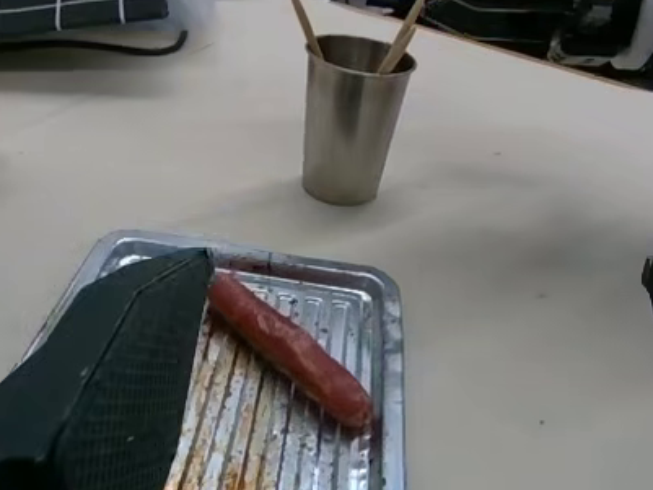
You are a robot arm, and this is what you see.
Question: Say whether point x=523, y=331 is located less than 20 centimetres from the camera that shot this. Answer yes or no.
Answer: no

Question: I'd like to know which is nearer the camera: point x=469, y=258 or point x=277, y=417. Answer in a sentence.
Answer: Point x=277, y=417 is closer.

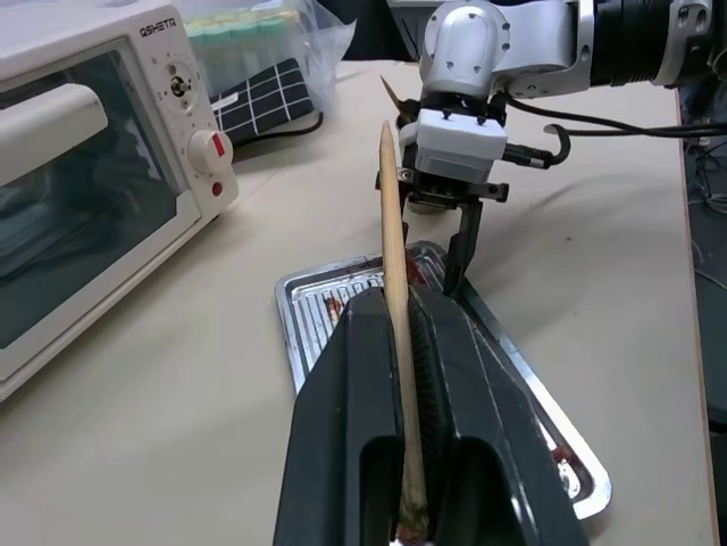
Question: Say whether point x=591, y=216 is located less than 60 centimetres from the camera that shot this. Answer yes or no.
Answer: yes

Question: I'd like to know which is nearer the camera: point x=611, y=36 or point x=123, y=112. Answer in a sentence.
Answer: Point x=611, y=36 is closer.

